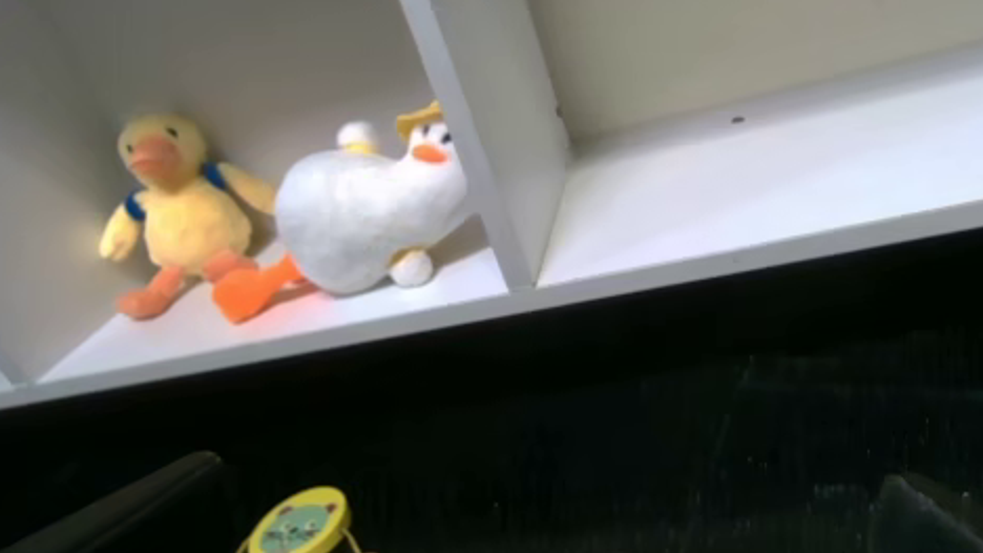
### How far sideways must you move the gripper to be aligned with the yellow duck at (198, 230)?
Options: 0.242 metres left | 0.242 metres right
0.242 metres left

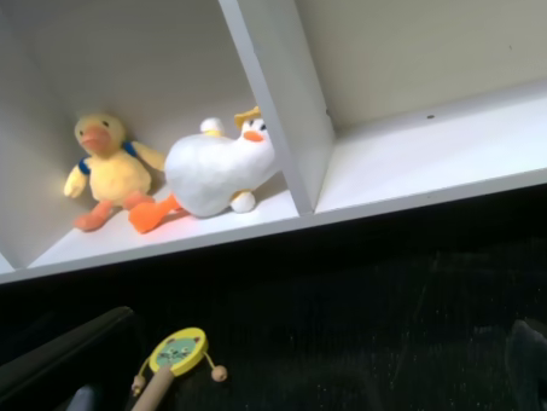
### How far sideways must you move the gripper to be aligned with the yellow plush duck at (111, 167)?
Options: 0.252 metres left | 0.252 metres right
0.252 metres left

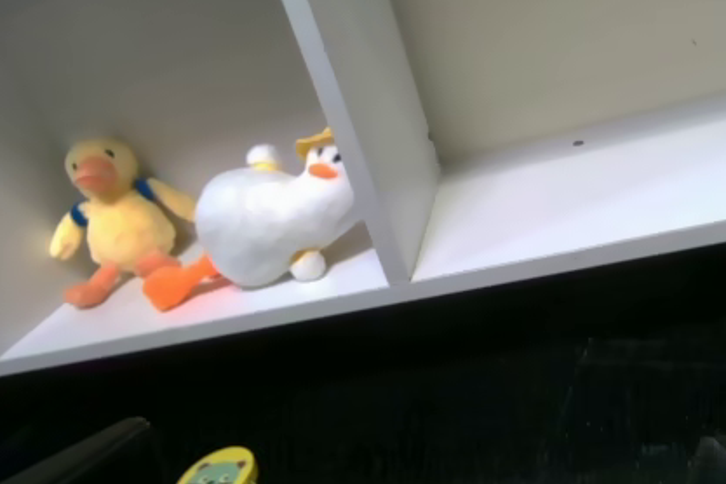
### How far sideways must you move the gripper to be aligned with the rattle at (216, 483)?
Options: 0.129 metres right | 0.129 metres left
0.129 metres left

